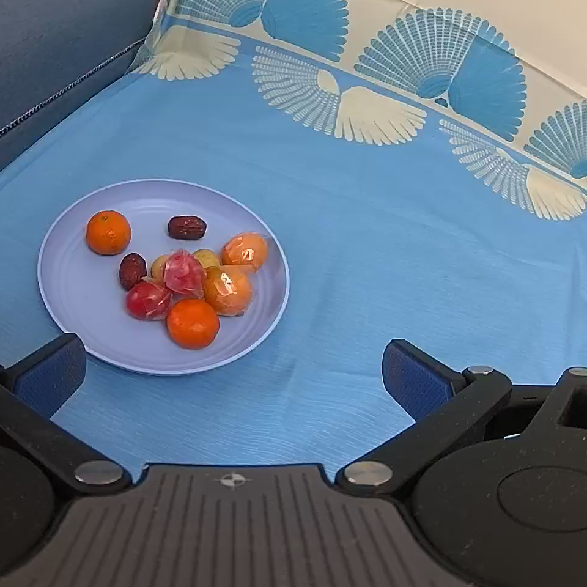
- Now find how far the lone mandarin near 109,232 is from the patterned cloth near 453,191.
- 424 mm
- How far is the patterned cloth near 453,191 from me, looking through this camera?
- 541 mm
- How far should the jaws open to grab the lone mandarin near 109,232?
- 40 mm
